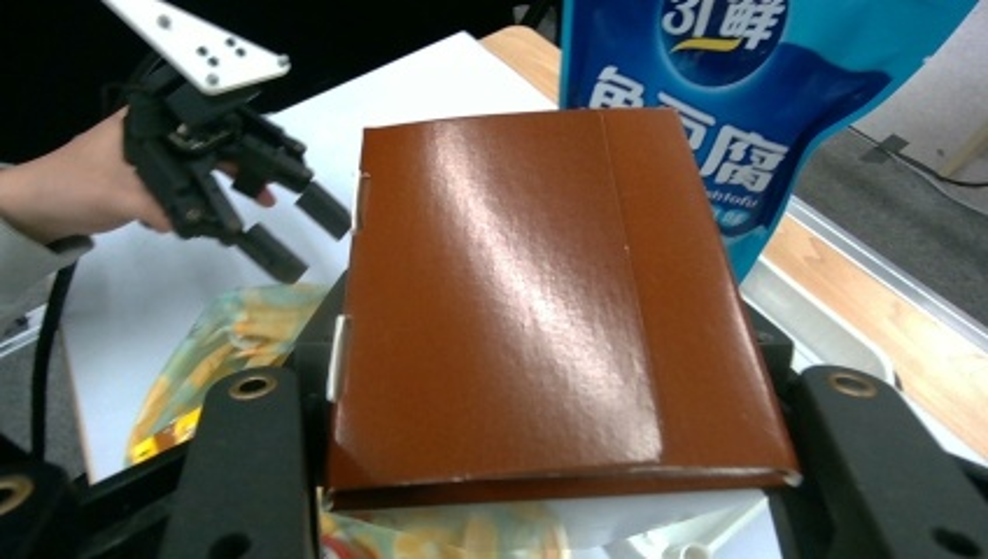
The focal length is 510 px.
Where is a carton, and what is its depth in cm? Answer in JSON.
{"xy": [525, 289], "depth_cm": 7.8}
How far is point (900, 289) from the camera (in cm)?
112.9
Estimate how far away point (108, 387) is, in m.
0.394
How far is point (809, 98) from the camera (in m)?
0.246
